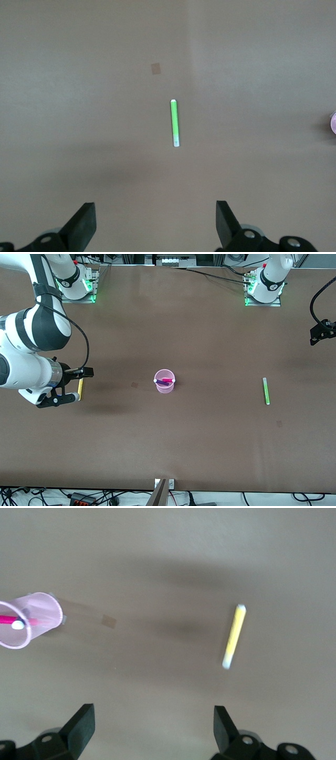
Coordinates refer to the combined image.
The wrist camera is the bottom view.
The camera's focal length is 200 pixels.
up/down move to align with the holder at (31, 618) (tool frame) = 6.6 cm up
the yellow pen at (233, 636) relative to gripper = 13.9 cm to the right, then 2.9 cm up, then 23.8 cm forward
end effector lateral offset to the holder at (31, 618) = 23.0 cm to the left
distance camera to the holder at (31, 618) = 35.5 cm
